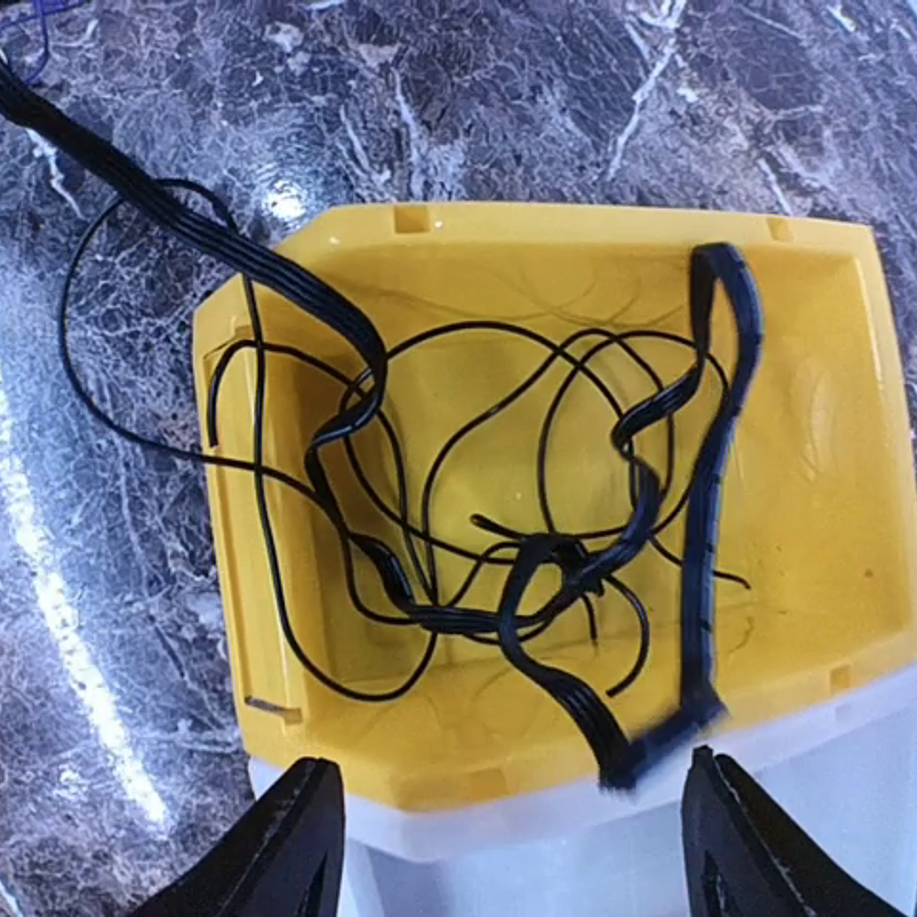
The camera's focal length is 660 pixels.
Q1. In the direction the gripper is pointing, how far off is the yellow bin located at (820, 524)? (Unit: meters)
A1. 0.088

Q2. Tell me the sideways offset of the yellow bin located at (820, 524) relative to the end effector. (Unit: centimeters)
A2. 8.9 right

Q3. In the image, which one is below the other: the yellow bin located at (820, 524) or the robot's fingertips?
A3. the robot's fingertips

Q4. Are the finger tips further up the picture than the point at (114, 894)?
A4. yes

